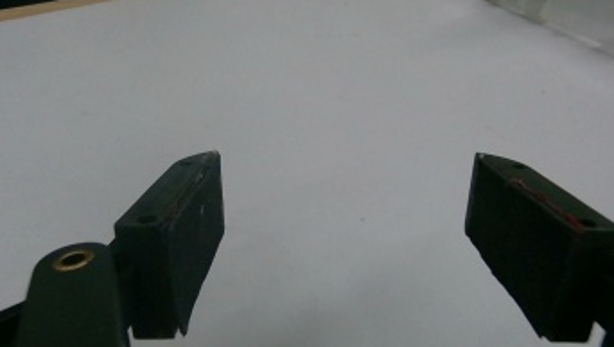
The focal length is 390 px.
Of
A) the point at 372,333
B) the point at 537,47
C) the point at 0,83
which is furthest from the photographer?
the point at 537,47

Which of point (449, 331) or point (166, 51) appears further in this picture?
point (166, 51)

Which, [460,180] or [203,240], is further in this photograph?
[460,180]

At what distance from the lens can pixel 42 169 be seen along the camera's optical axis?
0.212 meters

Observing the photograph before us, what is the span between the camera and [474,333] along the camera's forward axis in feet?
0.513

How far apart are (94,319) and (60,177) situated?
189 mm

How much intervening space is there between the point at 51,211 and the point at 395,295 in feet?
0.557

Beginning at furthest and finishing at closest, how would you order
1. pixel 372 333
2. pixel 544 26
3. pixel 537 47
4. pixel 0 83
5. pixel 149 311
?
pixel 544 26, pixel 537 47, pixel 0 83, pixel 372 333, pixel 149 311

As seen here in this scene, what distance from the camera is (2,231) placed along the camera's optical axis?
183mm

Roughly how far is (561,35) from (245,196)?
32.9 centimetres

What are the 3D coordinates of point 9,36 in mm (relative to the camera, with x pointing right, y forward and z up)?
(-246, 315, 113)

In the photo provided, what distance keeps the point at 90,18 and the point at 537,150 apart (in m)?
0.374

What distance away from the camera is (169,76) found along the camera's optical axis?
279 mm

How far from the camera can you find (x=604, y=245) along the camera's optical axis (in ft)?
0.219

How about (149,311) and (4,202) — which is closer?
(149,311)

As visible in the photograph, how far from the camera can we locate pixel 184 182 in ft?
0.273

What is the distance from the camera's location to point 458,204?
203mm

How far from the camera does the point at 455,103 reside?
26.6 centimetres

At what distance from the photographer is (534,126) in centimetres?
25.1

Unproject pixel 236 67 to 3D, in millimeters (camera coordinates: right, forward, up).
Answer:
(-54, 291, 80)

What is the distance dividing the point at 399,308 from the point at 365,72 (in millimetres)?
183

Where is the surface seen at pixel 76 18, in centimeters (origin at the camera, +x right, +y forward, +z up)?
(-20.8, 34.1, 13.9)

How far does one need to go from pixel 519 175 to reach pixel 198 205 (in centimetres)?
7.1
